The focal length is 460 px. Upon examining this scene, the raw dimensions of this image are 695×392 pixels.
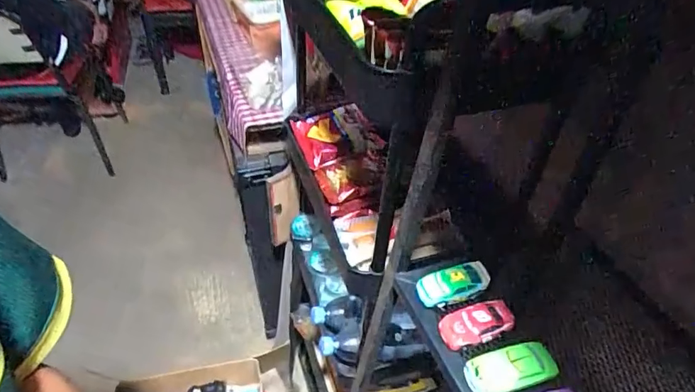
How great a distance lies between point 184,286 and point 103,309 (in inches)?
20.73

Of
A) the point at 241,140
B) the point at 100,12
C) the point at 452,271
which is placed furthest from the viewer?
the point at 100,12

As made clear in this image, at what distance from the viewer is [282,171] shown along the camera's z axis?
102.0cm

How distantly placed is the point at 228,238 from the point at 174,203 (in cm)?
34.2

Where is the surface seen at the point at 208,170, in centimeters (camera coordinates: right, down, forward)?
(-60.1, -11.2, 201.2)

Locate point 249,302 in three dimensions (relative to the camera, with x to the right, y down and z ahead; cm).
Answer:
(-38.2, 41.5, 181.6)

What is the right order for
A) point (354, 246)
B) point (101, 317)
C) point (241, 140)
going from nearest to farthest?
1. point (354, 246)
2. point (241, 140)
3. point (101, 317)

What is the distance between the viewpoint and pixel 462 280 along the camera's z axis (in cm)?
48.7

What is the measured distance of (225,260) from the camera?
1.989 meters

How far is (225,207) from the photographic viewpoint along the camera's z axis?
1963 millimetres

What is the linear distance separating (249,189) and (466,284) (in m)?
0.729

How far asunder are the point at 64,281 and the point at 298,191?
2.152ft

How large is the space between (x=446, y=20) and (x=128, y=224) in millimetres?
2104

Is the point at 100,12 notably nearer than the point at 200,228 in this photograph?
No

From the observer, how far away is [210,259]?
79.15 inches

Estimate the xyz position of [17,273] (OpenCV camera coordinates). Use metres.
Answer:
(-0.229, 0.053, 0.322)

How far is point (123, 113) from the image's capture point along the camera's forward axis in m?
2.358

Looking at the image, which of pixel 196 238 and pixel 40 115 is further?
pixel 40 115

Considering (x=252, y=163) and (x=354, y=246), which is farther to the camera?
(x=252, y=163)

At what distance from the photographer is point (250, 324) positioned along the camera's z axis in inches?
64.85

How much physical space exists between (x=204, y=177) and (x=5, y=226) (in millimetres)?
1742

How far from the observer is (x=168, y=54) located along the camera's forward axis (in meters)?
2.582

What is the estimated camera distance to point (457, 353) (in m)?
0.448
